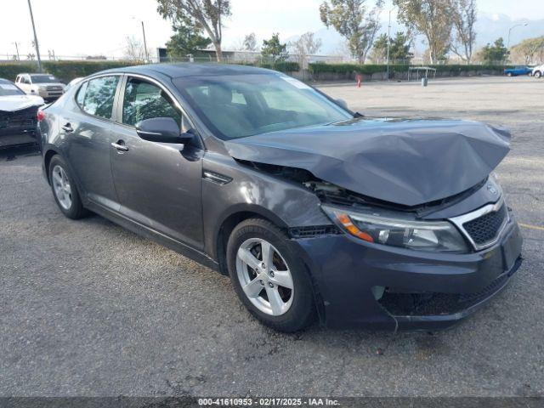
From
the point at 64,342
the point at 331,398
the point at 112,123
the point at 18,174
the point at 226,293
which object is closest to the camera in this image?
the point at 331,398

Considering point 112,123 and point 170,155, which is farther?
point 112,123

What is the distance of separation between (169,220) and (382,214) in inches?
67.7

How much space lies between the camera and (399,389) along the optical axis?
2.25 metres

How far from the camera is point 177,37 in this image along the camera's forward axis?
166ft

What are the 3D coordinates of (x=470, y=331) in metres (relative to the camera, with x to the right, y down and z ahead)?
(1.21, 0.78, 2.67)

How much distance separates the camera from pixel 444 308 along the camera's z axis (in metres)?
2.32

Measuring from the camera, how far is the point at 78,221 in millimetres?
4879

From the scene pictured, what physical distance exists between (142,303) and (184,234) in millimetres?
582

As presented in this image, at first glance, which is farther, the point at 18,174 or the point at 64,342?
the point at 18,174

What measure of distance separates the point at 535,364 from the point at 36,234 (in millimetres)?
4506

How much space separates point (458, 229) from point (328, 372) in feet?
3.41

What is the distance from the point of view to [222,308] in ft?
10.1

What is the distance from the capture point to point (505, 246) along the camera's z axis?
2504 millimetres

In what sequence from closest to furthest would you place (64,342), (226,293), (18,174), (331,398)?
(331,398), (64,342), (226,293), (18,174)

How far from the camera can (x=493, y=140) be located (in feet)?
9.43

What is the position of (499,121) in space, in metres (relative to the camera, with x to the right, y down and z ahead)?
(6.23, -2.27, 11.98)

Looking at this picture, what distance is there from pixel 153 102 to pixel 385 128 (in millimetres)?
1856

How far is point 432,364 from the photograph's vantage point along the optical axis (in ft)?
7.96

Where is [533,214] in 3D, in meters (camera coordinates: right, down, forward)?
(2.77, 0.11, 4.62)

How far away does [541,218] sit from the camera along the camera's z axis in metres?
4.50

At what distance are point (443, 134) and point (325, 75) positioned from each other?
52.1 meters
